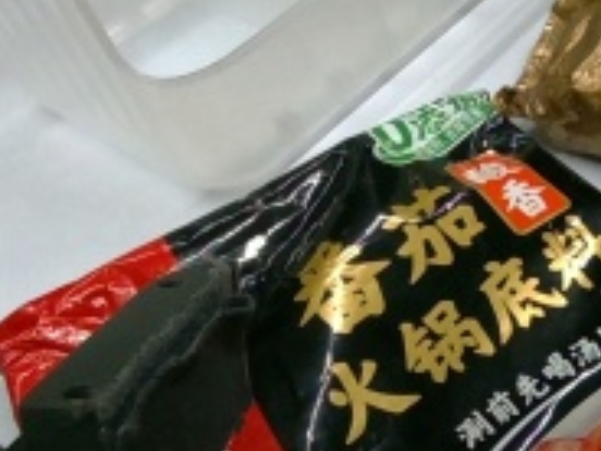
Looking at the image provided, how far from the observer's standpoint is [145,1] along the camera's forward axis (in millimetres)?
332

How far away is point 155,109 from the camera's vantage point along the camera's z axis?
210 millimetres

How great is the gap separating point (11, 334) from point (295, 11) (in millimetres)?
113

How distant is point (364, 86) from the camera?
0.253m

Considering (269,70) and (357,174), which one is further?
(269,70)

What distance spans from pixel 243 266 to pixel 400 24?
118mm

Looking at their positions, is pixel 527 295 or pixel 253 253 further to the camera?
pixel 253 253

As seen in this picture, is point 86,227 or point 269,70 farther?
point 86,227

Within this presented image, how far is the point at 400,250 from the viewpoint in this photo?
0.166m

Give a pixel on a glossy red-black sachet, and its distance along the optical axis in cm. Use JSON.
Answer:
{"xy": [445, 403], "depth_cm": 14.4}

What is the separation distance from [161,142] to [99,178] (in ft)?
0.162

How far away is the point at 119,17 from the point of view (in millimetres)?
327

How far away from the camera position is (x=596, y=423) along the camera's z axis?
131 millimetres

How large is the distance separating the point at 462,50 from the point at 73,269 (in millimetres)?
157

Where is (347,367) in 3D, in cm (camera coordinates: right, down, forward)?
(1.0, 3.1, 15.3)

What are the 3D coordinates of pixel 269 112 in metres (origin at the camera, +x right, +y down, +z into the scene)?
(-0.008, -0.034, 0.224)

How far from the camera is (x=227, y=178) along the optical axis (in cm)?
23.4

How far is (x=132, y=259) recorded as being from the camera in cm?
18.4
